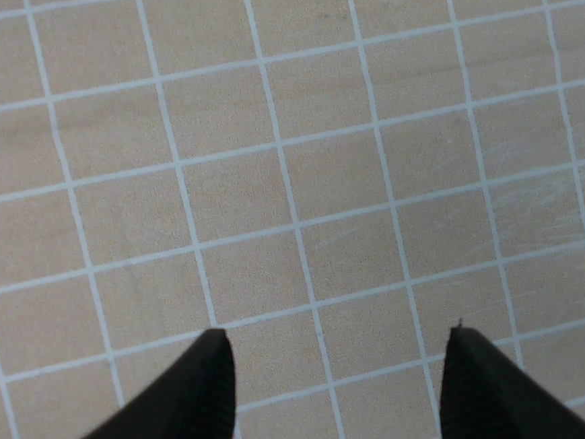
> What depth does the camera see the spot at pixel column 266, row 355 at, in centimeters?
Approximately 29.1 cm.
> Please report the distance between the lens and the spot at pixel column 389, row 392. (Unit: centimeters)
I'd say 29.7 cm.
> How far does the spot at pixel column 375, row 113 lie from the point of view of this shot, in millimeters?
The camera is 291 mm from the spot at pixel column 375, row 113.
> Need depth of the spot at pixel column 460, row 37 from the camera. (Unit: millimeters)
I'd say 294 mm.
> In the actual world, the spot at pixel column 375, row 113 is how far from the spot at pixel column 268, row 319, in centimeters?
~11.1 cm
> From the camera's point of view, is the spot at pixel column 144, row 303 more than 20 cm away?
Yes.
